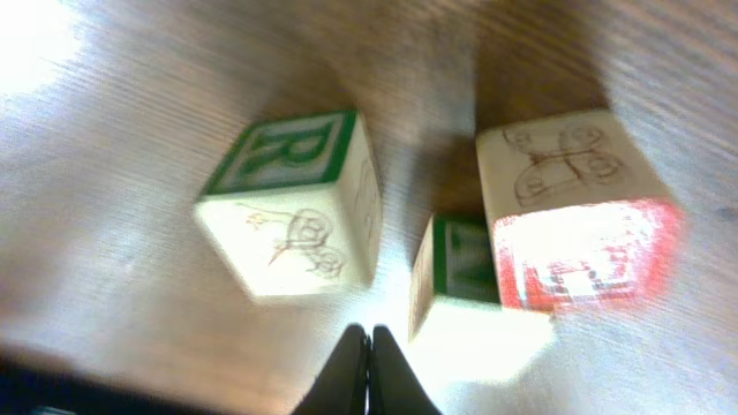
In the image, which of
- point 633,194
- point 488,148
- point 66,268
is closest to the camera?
point 633,194

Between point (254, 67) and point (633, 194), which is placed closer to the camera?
point (633, 194)

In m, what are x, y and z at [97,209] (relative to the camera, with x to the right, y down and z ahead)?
(-0.088, 0.001, 0.122)

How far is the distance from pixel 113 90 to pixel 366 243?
72 mm

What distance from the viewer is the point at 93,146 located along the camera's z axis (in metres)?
0.10

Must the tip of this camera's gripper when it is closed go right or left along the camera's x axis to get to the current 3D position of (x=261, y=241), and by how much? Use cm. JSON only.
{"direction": "left", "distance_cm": 2.1}

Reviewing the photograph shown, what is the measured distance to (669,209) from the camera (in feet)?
0.20

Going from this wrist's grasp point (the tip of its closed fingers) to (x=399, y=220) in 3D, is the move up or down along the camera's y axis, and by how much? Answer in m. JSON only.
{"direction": "up", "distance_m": 0.031}

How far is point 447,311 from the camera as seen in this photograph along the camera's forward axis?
85 mm

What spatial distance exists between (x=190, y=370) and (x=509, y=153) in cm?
20.3

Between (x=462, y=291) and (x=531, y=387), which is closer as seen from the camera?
(x=462, y=291)

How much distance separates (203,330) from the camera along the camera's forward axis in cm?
17.0

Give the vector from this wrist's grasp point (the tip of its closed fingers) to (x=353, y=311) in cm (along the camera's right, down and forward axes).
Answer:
(-0.4, 0.6, 4.9)

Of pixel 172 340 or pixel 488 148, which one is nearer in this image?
pixel 488 148

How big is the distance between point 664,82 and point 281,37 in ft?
0.26

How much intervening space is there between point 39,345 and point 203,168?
18.9 cm

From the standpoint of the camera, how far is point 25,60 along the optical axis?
0.290ft

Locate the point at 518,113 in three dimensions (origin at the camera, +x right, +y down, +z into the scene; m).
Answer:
(0.034, -0.021, 0.082)

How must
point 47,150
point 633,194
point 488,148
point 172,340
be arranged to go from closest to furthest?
1. point 633,194
2. point 488,148
3. point 47,150
4. point 172,340

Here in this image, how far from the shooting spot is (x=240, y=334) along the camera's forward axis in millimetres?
168

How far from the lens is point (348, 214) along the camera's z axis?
0.236 feet

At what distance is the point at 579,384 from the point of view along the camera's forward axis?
0.528 ft

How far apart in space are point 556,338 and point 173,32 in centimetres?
15.4

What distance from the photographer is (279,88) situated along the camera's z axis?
0.09m

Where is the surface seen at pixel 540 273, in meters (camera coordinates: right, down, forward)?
(0.034, 0.013, 0.073)

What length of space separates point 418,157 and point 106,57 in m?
0.08

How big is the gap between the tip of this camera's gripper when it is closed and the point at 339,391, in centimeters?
3.4
